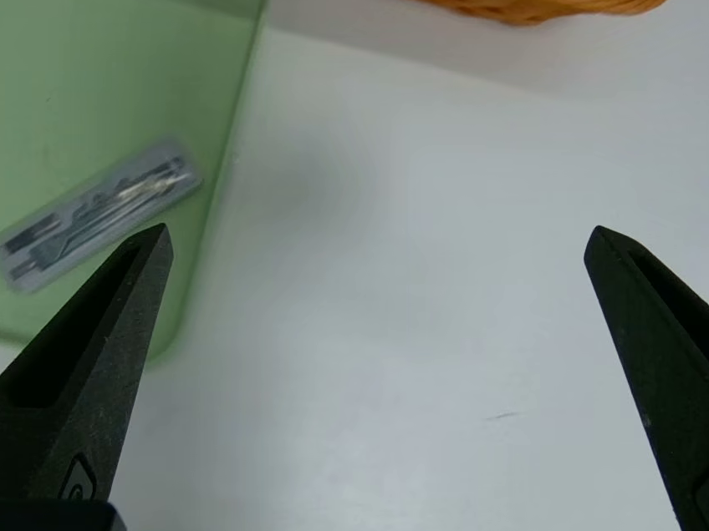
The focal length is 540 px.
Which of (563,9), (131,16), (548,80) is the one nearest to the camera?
(563,9)

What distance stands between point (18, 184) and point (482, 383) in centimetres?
30.3

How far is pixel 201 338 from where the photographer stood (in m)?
0.319

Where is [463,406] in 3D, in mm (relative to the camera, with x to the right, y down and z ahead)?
(66, 86, 332)

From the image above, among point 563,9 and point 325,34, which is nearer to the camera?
point 563,9

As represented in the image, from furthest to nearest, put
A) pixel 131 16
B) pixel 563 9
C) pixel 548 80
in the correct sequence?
1. pixel 548 80
2. pixel 131 16
3. pixel 563 9

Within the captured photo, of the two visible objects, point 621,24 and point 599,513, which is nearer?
point 599,513

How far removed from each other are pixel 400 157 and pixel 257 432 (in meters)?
0.189

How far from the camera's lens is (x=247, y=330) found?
322 mm

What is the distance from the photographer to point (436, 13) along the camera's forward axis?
35.6 centimetres

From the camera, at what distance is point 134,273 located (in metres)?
0.098

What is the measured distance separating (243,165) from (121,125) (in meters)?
0.077

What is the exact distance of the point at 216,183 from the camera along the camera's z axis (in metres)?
0.326

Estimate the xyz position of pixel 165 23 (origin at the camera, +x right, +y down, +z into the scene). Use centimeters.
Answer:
(-11.8, -15.1, 33.2)

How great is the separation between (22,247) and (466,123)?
0.278 m

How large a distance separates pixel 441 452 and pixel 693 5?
0.345 m

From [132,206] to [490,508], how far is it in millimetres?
278

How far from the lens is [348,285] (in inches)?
13.06

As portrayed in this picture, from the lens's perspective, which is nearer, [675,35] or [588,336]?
[588,336]

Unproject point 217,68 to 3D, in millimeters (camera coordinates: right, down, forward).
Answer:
(-85, -123, 333)

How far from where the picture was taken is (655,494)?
0.340m

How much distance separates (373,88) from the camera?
1.136 feet

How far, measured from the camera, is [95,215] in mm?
305
